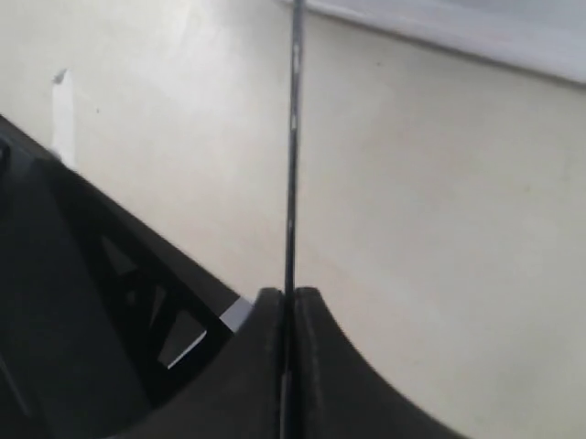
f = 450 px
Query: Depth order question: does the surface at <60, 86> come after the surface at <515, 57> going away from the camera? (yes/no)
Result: yes
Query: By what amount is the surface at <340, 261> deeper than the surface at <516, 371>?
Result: 1.4 in
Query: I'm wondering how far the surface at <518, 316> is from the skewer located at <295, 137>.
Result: 5.1 in
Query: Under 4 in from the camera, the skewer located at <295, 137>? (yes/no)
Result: no
